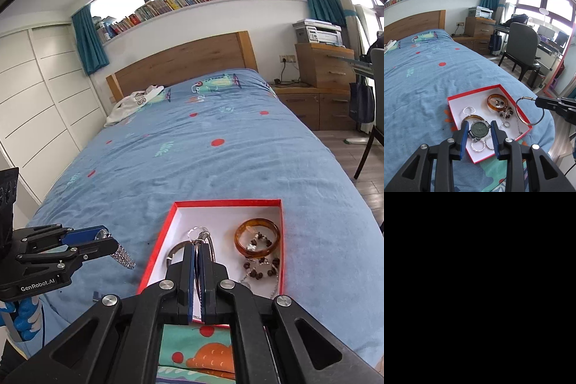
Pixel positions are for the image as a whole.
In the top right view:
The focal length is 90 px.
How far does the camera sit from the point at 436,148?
6.6 cm

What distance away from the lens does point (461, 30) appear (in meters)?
1.552

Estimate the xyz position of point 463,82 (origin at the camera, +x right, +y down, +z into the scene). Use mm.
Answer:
(-72, -57, 378)

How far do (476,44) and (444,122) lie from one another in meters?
1.728

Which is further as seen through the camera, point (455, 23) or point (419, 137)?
point (455, 23)

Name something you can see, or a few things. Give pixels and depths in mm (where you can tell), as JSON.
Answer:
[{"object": "blue patterned cover", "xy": [414, 88], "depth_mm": 312}, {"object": "thin metal bangle", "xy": [543, 112]}, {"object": "watch", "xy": [479, 129], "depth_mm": 108}, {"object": "white-lined box", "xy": [451, 100], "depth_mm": 284}, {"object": "grey chair", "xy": [522, 48], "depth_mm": 833}, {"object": "dark beaded bracelet", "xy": [507, 114]}]

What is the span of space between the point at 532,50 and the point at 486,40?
1178mm

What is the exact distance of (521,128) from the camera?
0.267 metres

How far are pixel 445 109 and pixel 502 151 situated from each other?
0.246 meters

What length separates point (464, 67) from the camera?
456mm

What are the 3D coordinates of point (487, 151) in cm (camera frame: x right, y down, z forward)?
(2.0, 15.1, 21.5)

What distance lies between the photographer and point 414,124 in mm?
217

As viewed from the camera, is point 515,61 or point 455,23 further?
point 455,23

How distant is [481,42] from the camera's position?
1.610 metres

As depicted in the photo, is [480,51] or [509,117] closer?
[509,117]

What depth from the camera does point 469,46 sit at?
1535mm

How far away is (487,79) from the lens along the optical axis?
0.412 metres

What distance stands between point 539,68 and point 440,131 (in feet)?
4.289
